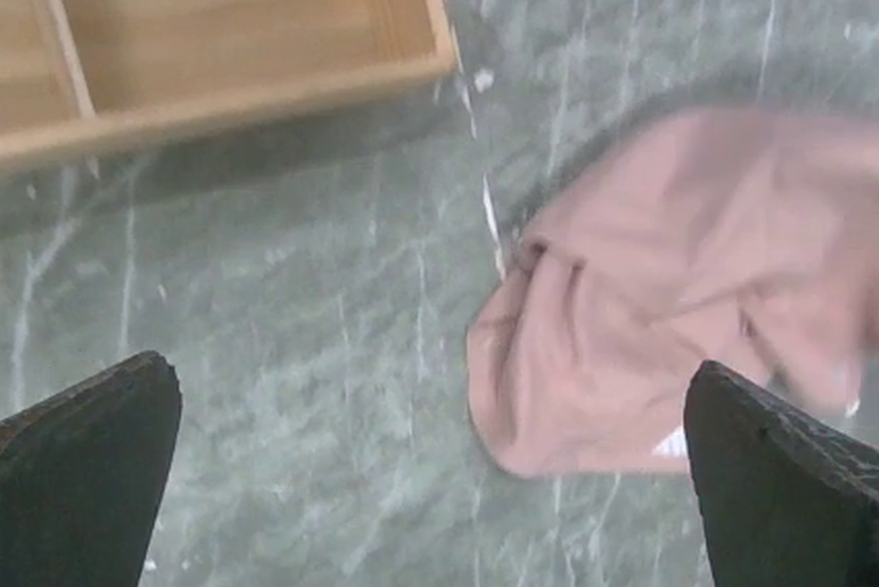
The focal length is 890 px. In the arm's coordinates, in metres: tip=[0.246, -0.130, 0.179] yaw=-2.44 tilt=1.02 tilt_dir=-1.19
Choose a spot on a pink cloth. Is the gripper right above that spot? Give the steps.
Pink cloth: at (770, 242)
Where the gripper would land: (220, 340)
Gap right in the picture: about 0.204 m
Gap up in the picture: about 0.040 m
Picture right, in the arm's axes = (cos(yaw), sin(yaw)) = (cos(-2.44), sin(-2.44)) = (-0.764, -0.645)
Picture up, in the arm's axes = (-sin(yaw), cos(yaw)) = (0.645, -0.764)
Move = gap right * picture right + gap up * picture up = 0.204 * (-0.764, -0.645) + 0.040 * (0.645, -0.764) = (-0.130, -0.162) m
Goal = tip + move = (0.246, -0.130) + (-0.130, -0.162) = (0.116, -0.292) m
Length of the move = sqrt((-0.130)^2 + (-0.162)^2) = 0.208 m
Lined up (within 0.02 m)? 0.208 >= 0.02, so no
